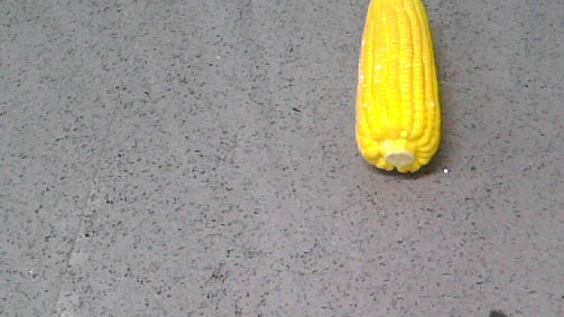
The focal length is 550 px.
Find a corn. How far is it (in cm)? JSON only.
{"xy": [398, 74], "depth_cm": 33.5}
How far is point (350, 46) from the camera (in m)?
0.416
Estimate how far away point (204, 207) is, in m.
0.332
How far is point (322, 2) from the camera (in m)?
0.446
